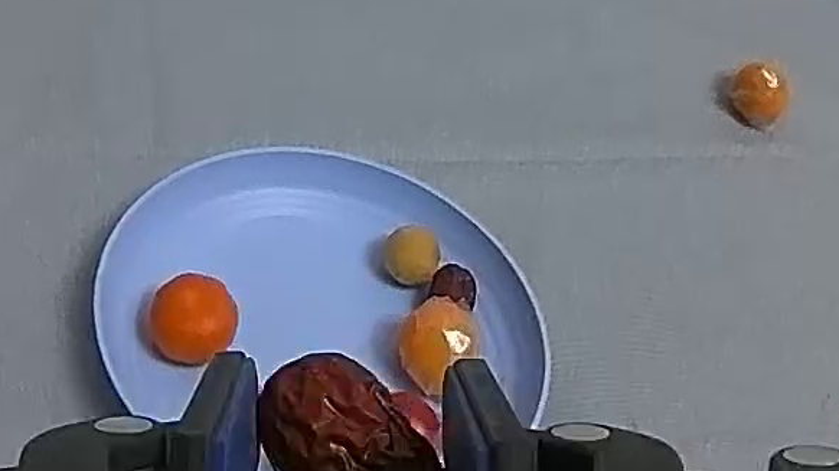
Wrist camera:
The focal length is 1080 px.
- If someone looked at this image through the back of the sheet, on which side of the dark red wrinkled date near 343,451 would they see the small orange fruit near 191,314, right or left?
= right
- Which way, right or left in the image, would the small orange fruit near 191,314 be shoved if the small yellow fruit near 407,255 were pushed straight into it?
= left
